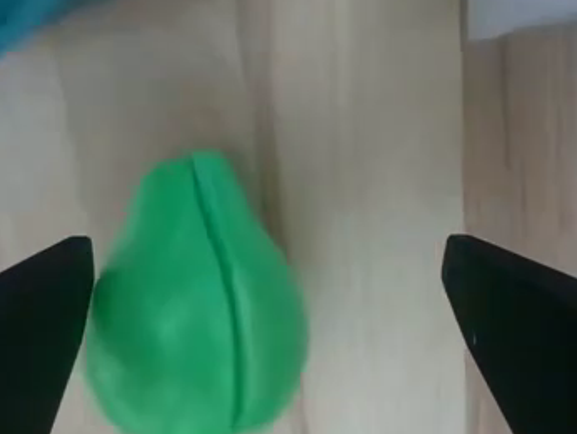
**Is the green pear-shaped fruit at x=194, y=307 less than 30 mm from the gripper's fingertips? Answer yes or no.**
Yes

